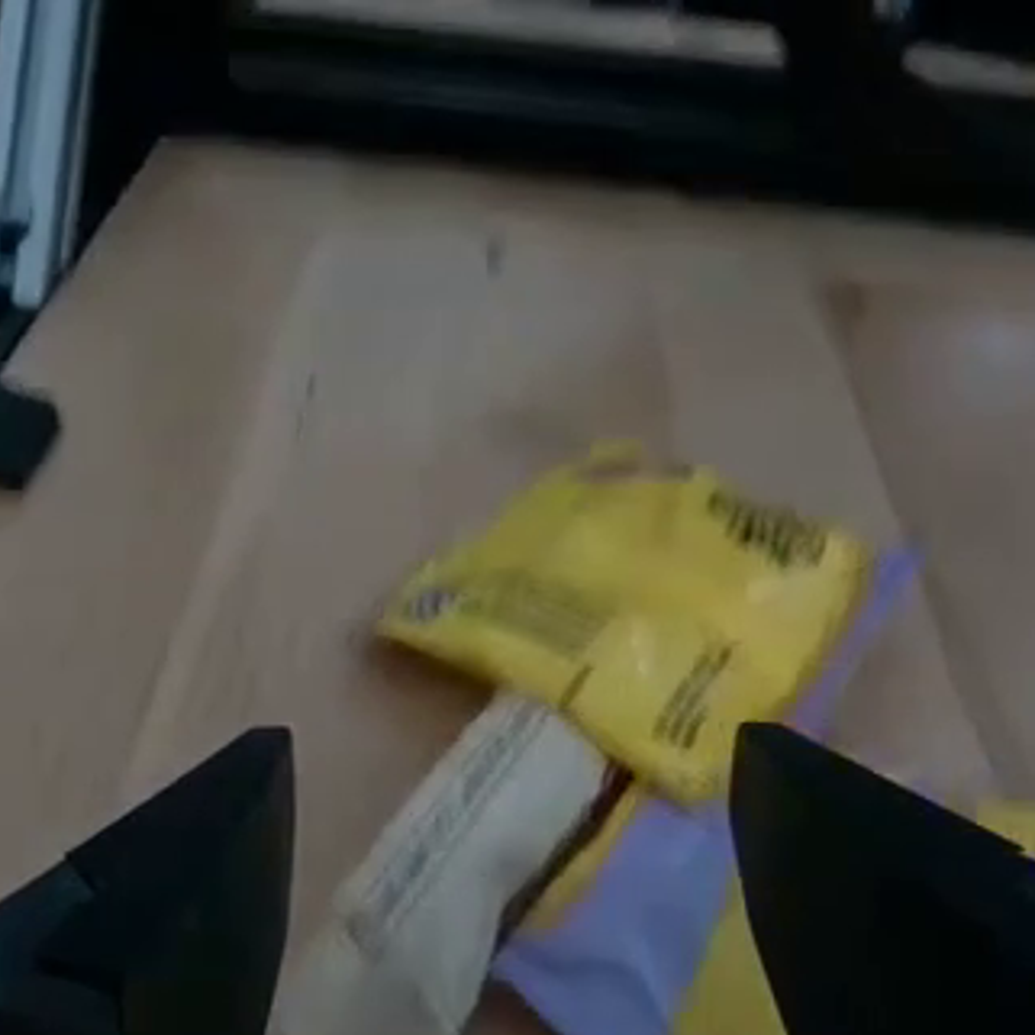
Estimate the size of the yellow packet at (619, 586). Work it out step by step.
Actual size ≈ 6.0 cm
Edges: (501, 520), (799, 688)
Apparent size = √((799 - 501)² + (688 - 520)²) = 342 px
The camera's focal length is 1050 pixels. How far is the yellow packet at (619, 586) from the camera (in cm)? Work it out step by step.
Distance from the camera = focal length × actual size / apparent size = 1050 × 6.0 / 342 = 18.4 cm
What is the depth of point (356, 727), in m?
0.172
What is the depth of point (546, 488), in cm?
20.7
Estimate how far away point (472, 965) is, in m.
0.136
